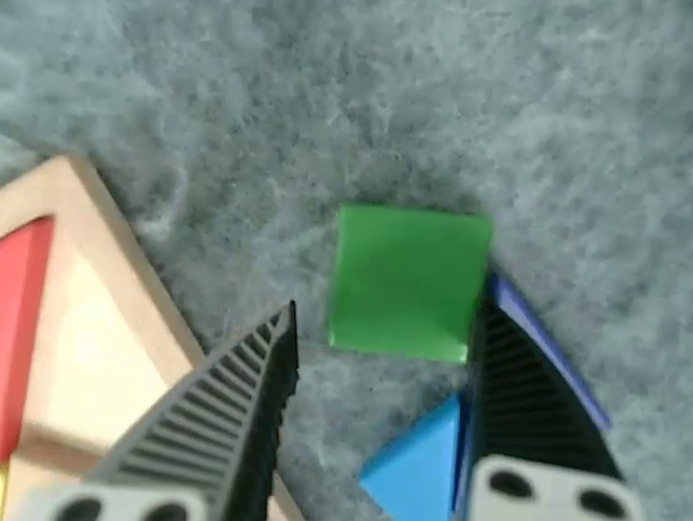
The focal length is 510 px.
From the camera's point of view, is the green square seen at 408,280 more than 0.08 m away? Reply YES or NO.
YES.
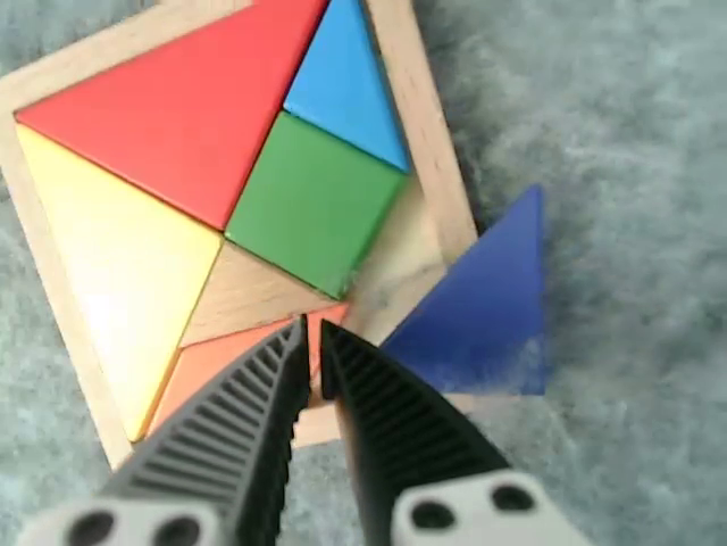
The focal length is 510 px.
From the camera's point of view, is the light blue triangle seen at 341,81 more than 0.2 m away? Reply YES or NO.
NO.
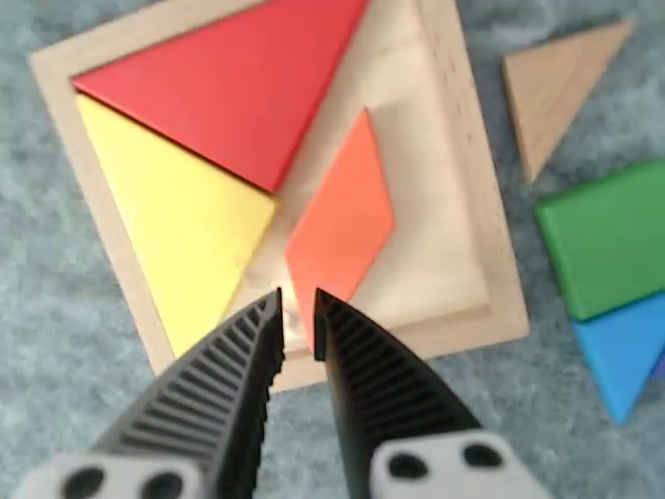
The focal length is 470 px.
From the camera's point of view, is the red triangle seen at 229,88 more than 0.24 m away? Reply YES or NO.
NO.
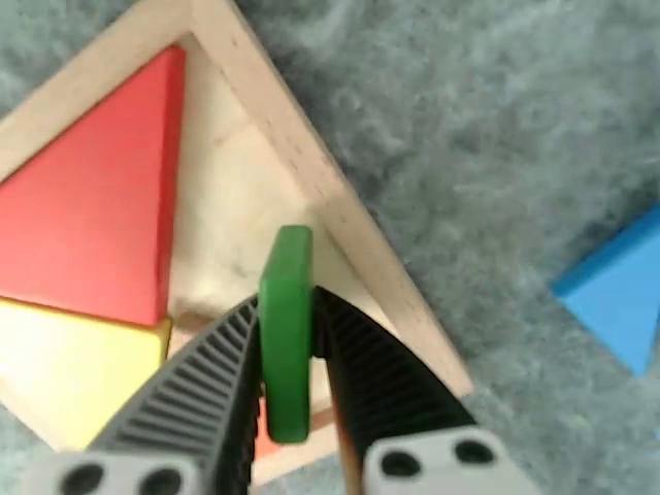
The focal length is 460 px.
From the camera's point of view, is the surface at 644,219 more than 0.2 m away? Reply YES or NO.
NO.
